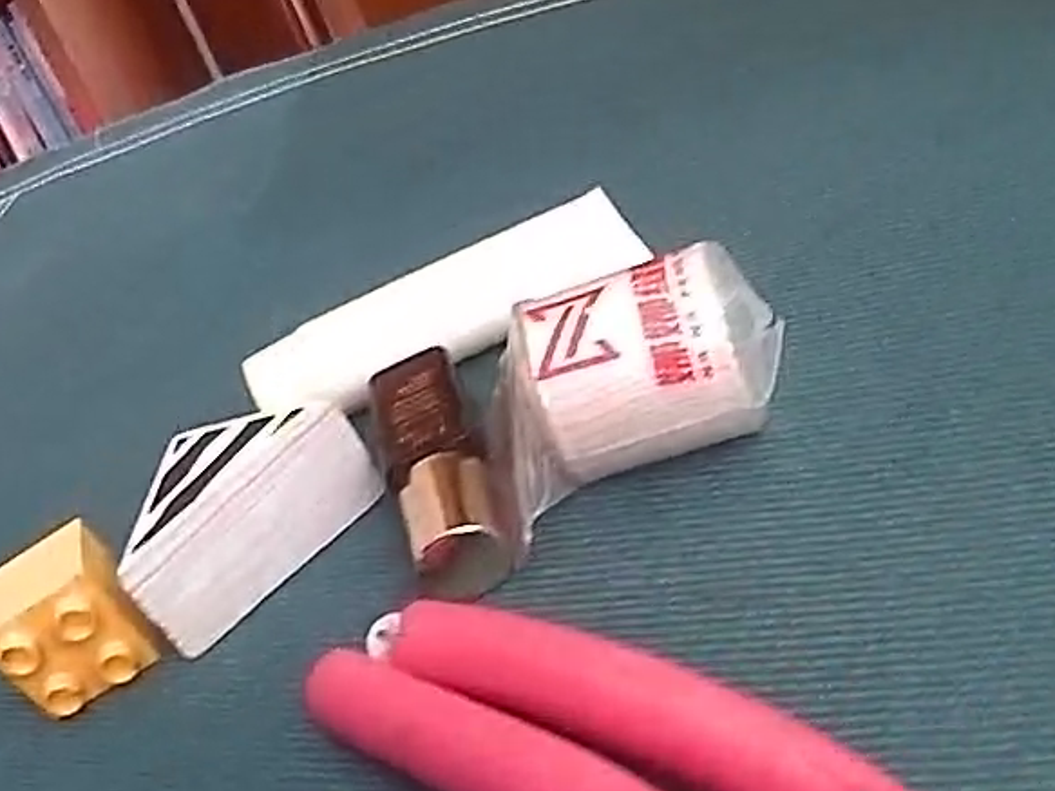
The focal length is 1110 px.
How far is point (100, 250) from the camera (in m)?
0.421
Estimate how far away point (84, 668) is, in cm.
22.4
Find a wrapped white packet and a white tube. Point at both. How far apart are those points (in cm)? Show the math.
Wrapped white packet: at (641, 366), depth: about 19.7 cm
White tube: at (437, 326), depth: about 25.6 cm
Gap across the image: about 4.9 cm
Depth gap = 25.6 - 19.7 = 5.9 cm
Distance = sqrt(gap across the image^2 + depth gap^2) = sqrt(4.9^2 + 5.9^2) = 7.7 cm
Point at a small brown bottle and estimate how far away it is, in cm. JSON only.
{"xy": [437, 458], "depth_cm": 21.7}
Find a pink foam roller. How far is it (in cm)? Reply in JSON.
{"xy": [614, 784], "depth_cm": 15.6}
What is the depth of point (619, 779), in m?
0.157
